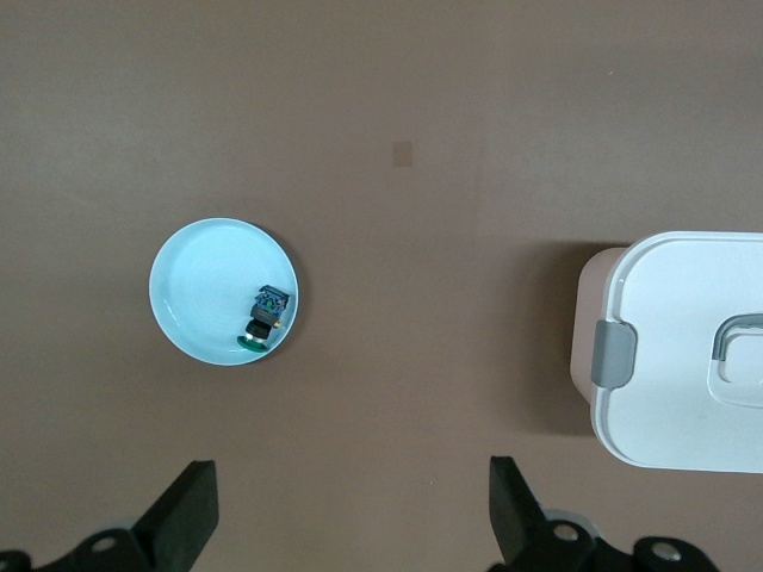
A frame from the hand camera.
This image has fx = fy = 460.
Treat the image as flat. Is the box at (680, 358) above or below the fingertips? above
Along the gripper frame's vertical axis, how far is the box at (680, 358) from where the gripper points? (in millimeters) 26 mm down
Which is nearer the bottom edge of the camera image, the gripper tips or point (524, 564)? point (524, 564)
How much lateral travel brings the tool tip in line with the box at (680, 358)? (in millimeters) 292 mm right
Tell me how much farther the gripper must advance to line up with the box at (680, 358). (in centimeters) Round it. 27 cm
